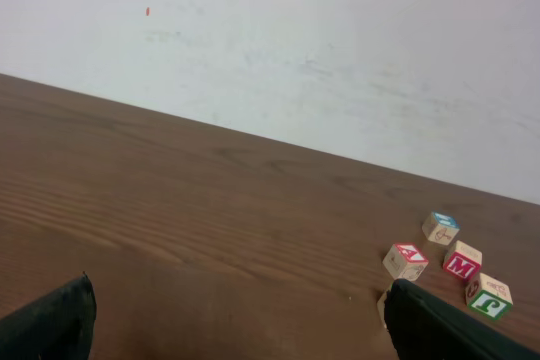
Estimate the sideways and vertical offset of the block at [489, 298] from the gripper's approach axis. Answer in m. Right 0.260m / down 0.186m.
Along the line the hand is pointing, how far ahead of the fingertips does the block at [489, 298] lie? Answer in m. About 0.177m.
